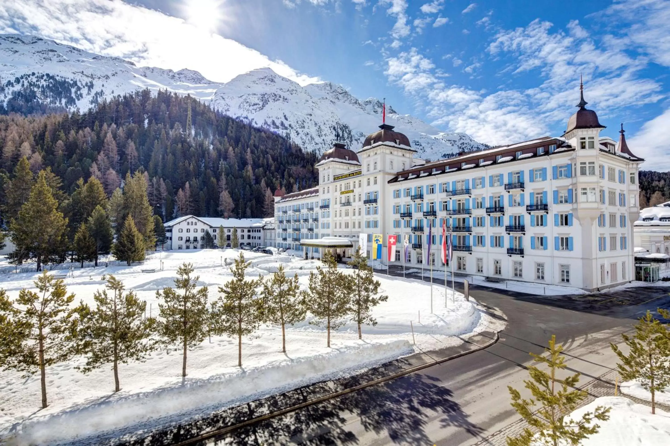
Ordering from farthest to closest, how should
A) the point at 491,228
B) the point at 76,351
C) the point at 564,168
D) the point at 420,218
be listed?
the point at 420,218 > the point at 491,228 > the point at 564,168 > the point at 76,351

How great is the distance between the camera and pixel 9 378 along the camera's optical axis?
49.4ft

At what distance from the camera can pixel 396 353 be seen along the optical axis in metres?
18.4

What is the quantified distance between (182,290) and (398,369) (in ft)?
84.2

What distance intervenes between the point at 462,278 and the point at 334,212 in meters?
36.8

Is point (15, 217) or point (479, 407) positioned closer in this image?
point (479, 407)

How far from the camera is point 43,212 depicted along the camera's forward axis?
48.8 meters

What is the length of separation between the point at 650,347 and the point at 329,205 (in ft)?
215

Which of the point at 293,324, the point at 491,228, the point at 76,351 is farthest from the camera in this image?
the point at 491,228

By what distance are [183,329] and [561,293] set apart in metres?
39.1

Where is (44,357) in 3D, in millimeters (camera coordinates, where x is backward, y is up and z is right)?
(-14336, -6408, -13832)

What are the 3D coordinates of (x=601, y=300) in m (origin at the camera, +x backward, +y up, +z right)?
(-31.58, -8.16, 27.99)

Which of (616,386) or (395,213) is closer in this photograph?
(616,386)

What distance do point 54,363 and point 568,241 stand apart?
47353mm

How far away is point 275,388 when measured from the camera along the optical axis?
14.6m

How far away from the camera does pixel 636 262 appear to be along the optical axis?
1716 inches

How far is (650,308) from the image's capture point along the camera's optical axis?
29156 millimetres

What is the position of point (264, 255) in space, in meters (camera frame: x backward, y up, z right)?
(-68.25, -7.37, -15.98)

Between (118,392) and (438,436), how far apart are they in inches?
528

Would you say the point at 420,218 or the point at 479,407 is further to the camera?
the point at 420,218

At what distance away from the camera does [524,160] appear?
39875mm

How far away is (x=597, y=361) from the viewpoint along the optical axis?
17016 mm

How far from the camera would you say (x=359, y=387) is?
575 inches
